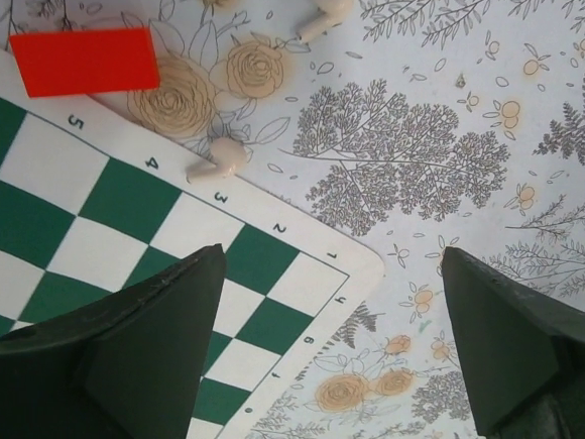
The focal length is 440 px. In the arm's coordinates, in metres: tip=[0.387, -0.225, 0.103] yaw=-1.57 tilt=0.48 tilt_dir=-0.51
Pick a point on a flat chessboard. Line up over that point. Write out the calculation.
Flat chessboard: pixel (29, 227)
Where the gripper would land: (292, 162)
Error right in the picture ≈ -0.131 m
Error up in the picture ≈ -0.022 m
Picture right, in the arm's axes = (cos(yaw), sin(yaw)) = (cos(-1.57), sin(-1.57)) = (0.001, -1.000)
Picture up, in the arm's axes = (-sin(yaw), cos(yaw)) = (1.000, 0.001)
Move = error right × picture right + error up × picture up = -0.131 × (0.001, -1.000) + (-0.022) × (1.000, 0.001) = (-0.022, 0.131) m
Goal = tip + move = (0.387, -0.225) + (-0.022, 0.131) = (0.365, -0.094) m
Distance to move = √((-0.022)² + 0.131²) = 0.133 m
Lined up already (within 0.02 m)? 0.133 ≥ 0.02, so no
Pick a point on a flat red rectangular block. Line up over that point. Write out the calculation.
Flat red rectangular block: pixel (85, 61)
Where the gripper would land: (292, 162)
Error right in the picture ≈ -0.083 m
Error up in the picture ≈ 0.057 m
Picture right, in the arm's axes = (cos(yaw), sin(yaw)) = (cos(-1.57), sin(-1.57)) = (0.001, -1.000)
Picture up, in the arm's axes = (-sin(yaw), cos(yaw)) = (1.000, 0.001)
Move = error right × picture right + error up × picture up = -0.083 × (0.001, -1.000) + 0.057 × (1.000, 0.001) = (0.057, 0.083) m
Goal = tip + move = (0.387, -0.225) + (0.057, 0.083) = (0.444, -0.142) m
Distance to move = √(0.057² + 0.083²) = 0.101 m
Lined up already (within 0.02 m)? 0.101 ≥ 0.02, so no
